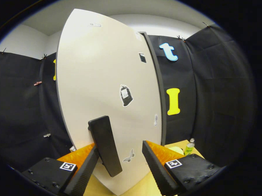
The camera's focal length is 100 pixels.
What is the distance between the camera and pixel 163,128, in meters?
It's roughly 0.407 meters from the lens.
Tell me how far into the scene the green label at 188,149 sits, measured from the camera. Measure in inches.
Its depth is about 19.8 inches.
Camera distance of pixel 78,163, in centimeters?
It's 6.8 centimeters away.
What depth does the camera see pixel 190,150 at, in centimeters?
Somewhere near 49.6 centimeters.
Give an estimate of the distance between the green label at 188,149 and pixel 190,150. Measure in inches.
Around 0.9 inches.
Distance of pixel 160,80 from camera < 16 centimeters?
no
